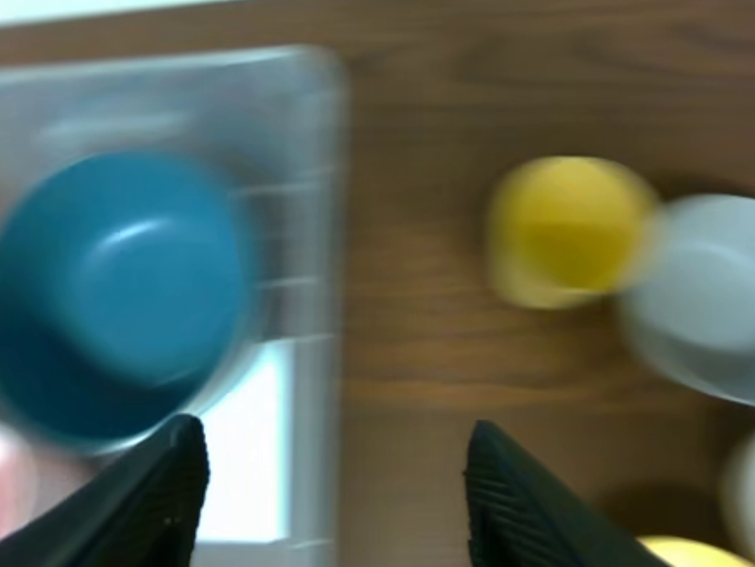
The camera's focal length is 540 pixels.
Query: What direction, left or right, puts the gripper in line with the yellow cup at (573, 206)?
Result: right
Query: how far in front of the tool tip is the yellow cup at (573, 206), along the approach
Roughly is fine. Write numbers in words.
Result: nine inches
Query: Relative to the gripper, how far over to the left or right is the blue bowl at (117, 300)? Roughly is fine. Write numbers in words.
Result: left by six inches
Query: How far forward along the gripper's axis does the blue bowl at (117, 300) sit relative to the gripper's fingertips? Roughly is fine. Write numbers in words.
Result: ten inches
